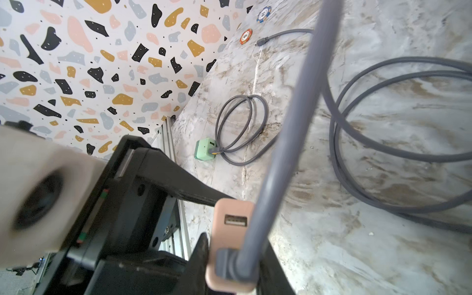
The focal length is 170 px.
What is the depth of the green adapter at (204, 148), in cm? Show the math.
Real size ≈ 4.5 cm
Opposite edges: (203, 160), (206, 138)
Apparent size = sqrt((206 - 203)^2 + (160 - 138)^2) = 22 px
Depth = focal length * real size / apparent size = 170 * 4.5 / 22 = 34.8 cm
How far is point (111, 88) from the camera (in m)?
0.528
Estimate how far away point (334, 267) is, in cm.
16.7
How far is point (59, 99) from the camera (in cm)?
50.2
